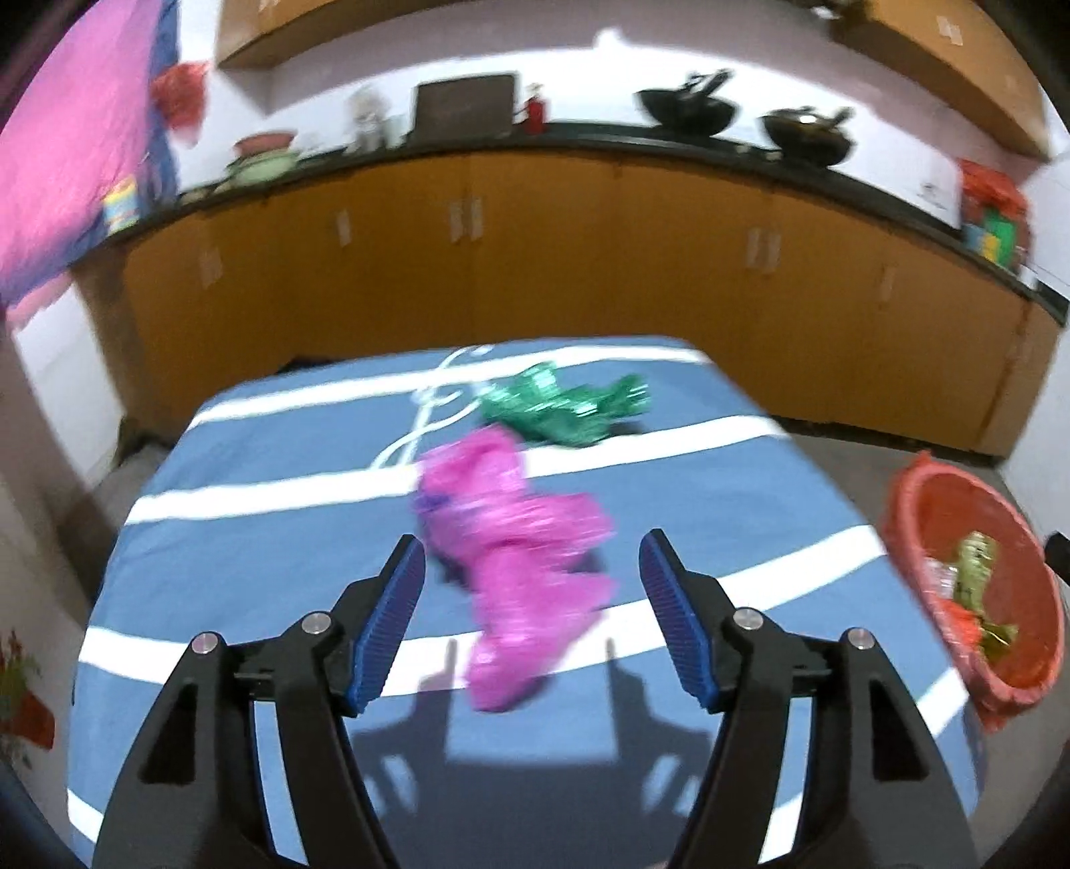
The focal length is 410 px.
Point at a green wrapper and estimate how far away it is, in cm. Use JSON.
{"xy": [569, 412], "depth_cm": 28.1}
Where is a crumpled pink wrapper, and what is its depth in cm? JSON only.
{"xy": [515, 555], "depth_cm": 16.4}
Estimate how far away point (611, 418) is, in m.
0.291
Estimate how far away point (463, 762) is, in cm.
12.8
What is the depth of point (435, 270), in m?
1.075
